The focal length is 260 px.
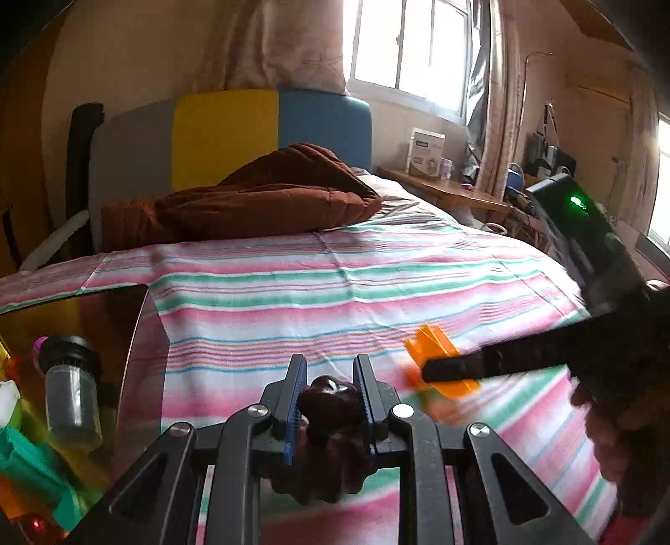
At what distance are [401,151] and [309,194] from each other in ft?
3.685

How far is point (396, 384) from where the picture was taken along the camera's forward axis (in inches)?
7.18

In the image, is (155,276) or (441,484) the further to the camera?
(155,276)

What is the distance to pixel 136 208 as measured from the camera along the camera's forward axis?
0.312 m

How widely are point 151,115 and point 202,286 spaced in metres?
0.839

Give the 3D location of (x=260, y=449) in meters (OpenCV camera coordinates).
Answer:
(-0.020, 0.045, 0.062)

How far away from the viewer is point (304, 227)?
385 millimetres

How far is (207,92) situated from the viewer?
627 mm

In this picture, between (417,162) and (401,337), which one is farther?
(417,162)

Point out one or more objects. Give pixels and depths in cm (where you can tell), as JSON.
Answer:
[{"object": "brown blanket", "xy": [251, 197], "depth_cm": 35.0}, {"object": "box", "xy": [138, 327], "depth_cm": 12.2}, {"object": "black lid", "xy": [70, 355]}, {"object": "green toy", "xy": [29, 465]}, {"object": "dark brown toy", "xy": [329, 405], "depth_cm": 9.3}, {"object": "bed", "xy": [335, 277], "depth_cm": 30.0}]

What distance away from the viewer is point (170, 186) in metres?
0.692

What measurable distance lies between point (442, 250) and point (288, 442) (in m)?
0.410

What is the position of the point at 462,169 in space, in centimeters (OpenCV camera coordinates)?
(85.2, -78.4, 135.5)

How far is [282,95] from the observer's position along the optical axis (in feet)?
2.323

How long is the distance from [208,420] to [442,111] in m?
1.755

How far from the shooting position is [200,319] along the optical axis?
0.691ft

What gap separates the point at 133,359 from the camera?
10.7 cm

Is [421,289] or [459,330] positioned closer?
[459,330]
